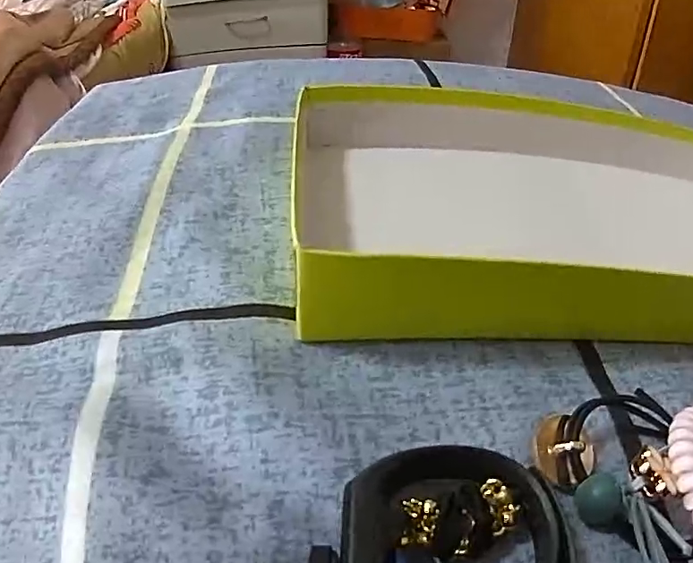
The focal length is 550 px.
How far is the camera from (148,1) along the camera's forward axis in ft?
3.937

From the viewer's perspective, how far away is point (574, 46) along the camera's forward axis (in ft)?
3.986

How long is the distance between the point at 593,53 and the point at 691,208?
1072 mm

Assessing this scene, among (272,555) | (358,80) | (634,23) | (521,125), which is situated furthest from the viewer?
(634,23)

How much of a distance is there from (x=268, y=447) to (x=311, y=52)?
1306 mm

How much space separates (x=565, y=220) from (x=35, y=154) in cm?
28.9

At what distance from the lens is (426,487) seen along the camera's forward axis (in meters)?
0.126

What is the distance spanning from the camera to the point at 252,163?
262mm

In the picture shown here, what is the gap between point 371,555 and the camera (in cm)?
10.1

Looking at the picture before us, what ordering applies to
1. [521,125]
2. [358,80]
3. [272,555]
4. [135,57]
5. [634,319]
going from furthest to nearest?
[135,57] → [358,80] → [521,125] → [634,319] → [272,555]

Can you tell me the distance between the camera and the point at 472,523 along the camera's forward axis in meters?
0.114

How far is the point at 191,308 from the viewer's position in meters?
0.178

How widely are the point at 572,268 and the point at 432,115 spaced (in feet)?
0.479

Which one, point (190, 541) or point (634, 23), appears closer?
point (190, 541)

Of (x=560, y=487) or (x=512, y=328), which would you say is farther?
(x=512, y=328)

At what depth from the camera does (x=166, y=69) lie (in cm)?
126.7

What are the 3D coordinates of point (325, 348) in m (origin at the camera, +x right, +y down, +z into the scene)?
(-0.006, 0.020, 0.166)

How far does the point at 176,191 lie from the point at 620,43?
1107mm

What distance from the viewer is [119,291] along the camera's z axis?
7.34 inches

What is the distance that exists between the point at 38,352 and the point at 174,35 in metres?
1.263

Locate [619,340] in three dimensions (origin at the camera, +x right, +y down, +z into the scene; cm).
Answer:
(9.4, 1.6, 17.3)

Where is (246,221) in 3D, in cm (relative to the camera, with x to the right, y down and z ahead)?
(-4.0, -2.5, 22.2)

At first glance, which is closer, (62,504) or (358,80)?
(62,504)
